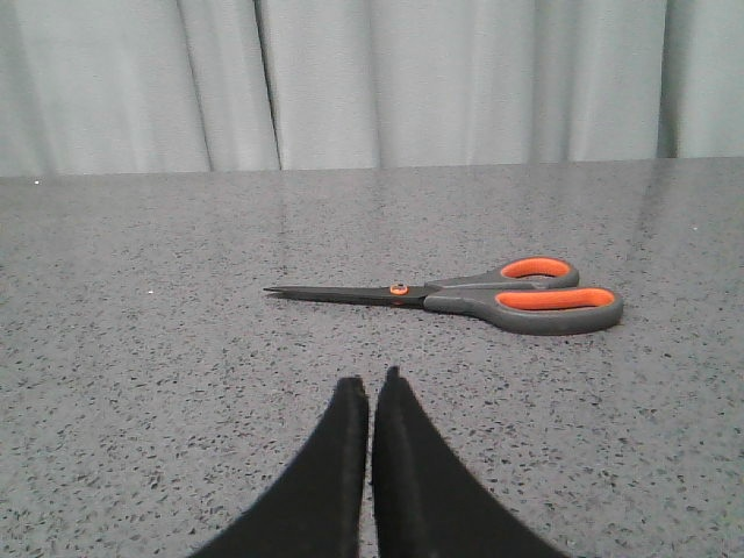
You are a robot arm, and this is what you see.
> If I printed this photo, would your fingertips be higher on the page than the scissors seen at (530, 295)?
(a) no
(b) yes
a
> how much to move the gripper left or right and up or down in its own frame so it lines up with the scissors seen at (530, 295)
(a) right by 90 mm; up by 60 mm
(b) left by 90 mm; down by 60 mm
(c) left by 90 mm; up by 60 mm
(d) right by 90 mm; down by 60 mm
d
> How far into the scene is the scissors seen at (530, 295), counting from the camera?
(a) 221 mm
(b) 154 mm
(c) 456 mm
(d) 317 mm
d
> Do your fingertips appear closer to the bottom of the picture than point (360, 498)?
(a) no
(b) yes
a
